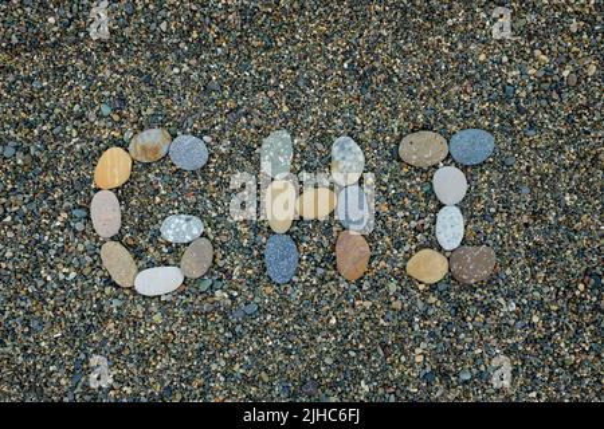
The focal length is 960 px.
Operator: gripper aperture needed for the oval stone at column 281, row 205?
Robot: 2.3 cm
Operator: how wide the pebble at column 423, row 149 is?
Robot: 2.8 cm
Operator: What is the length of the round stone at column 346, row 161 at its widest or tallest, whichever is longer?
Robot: 3.9 cm
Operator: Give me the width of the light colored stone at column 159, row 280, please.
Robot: 2.2 cm
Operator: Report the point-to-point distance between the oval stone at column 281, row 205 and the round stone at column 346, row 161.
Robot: 6.5 cm
